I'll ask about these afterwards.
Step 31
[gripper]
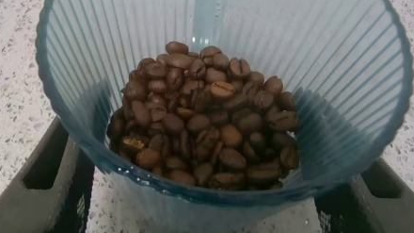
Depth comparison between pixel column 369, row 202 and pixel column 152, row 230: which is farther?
pixel column 152, row 230
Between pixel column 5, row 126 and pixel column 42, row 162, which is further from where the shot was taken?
pixel column 5, row 126
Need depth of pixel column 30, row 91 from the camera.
178 mm
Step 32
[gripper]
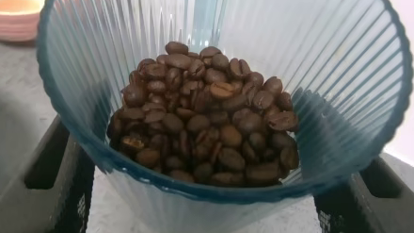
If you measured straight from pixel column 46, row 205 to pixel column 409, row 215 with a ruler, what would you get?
89 mm
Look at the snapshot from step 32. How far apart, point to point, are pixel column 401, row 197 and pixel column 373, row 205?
8 mm
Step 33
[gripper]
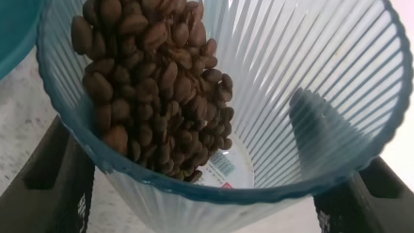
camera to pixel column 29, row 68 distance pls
201 mm
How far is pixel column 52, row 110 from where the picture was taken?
213 mm
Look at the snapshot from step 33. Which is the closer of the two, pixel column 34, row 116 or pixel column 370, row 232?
pixel column 370, row 232
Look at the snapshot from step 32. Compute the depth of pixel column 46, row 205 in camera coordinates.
71 mm
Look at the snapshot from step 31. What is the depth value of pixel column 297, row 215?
161 mm
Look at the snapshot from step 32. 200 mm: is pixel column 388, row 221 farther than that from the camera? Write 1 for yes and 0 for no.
0
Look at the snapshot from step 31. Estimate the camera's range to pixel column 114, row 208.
150 mm
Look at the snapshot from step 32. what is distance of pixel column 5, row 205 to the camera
69 mm
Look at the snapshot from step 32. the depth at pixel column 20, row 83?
294 mm
